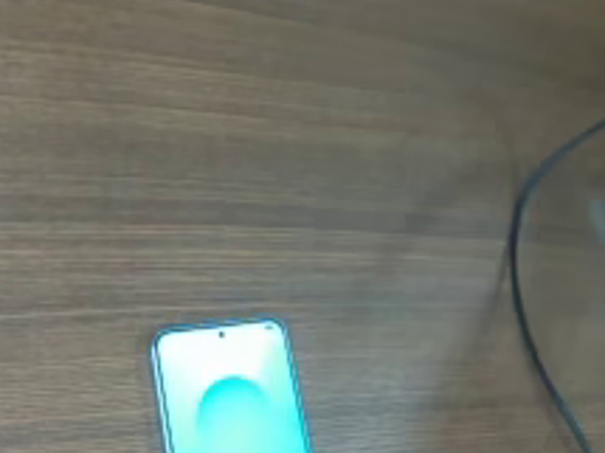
- please estimate depth for pixel (x=355, y=46)
Use centimetres. No need to be exact. Just the number.
= 57
- Is pixel (x=521, y=35) further away from the camera than pixel (x=564, y=372)?
= Yes
- Please verify whether the lens is less than 100 centimetres from pixel (x=119, y=32).
= Yes
- What distance separates pixel (x=26, y=201) from the camera? Use centimetres. No need to be exact. Just the number.
= 44
